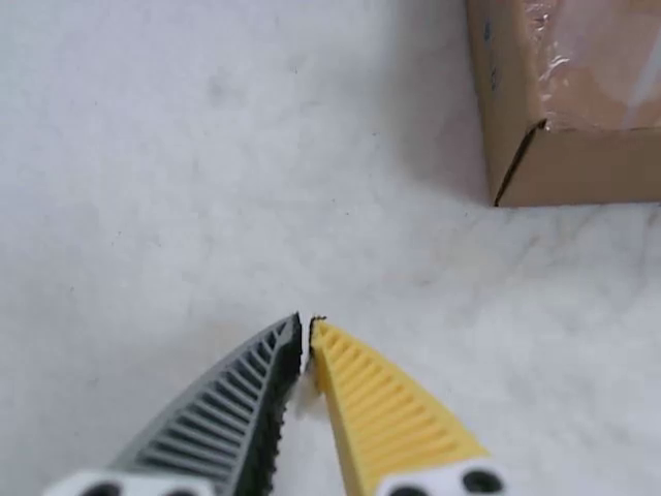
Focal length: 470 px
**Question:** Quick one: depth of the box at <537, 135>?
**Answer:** 12.9 cm

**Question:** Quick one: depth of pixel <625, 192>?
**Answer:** 16.0 cm

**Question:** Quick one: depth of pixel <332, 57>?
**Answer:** 20.9 cm

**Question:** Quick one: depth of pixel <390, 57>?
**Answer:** 20.6 cm

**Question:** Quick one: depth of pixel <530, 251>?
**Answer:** 16.7 cm

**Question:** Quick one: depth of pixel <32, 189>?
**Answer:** 20.1 cm

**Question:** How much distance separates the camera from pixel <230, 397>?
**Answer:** 10.0 cm

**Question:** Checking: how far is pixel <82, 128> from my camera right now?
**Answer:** 21.1 cm

